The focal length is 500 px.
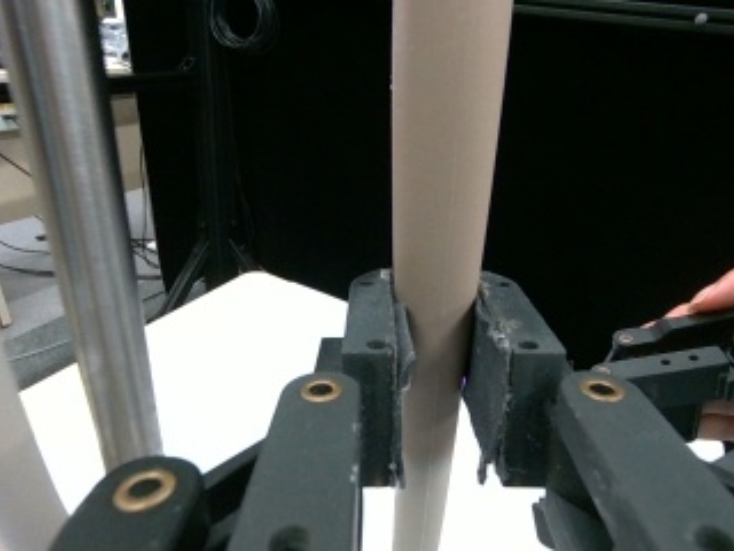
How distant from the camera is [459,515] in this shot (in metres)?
0.37

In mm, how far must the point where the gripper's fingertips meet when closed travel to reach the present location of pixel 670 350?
141

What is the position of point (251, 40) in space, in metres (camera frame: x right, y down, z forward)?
(-0.276, -0.565, 1.205)

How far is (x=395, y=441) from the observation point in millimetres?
82

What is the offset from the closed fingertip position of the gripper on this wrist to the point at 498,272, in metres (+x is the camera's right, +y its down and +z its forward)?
(0.305, -0.016, 1.080)

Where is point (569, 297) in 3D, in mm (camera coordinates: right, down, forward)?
(468, 50, 1124)

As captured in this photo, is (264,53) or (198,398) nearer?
(198,398)

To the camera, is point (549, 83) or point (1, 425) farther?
point (549, 83)

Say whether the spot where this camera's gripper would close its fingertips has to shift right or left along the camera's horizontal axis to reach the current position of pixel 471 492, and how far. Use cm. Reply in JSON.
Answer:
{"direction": "right", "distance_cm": 6.8}

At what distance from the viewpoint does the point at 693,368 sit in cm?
18.4

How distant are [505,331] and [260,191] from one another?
1.45m

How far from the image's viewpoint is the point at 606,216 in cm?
102.3

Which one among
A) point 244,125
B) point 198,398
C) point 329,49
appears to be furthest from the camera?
point 244,125

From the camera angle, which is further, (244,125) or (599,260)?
(244,125)

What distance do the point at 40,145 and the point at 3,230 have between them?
2.42 meters

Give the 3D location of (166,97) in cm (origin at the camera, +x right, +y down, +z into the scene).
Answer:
(-51.2, -45.5, 129.4)

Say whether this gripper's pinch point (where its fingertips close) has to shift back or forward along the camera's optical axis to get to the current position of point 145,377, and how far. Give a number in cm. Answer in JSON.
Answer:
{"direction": "forward", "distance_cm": 3.7}

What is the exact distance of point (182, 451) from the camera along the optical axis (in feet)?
1.33

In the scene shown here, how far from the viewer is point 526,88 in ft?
3.34

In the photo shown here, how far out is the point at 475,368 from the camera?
9.7cm

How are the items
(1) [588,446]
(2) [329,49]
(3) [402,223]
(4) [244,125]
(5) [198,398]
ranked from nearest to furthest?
(1) [588,446] < (3) [402,223] < (5) [198,398] < (2) [329,49] < (4) [244,125]

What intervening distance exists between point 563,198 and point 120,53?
148.1 centimetres

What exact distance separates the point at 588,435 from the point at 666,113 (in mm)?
1050

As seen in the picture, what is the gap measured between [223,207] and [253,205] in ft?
0.28

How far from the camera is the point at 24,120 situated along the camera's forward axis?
10.7 centimetres

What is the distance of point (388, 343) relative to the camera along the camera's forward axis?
0.08m

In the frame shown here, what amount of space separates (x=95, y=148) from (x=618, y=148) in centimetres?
104.6
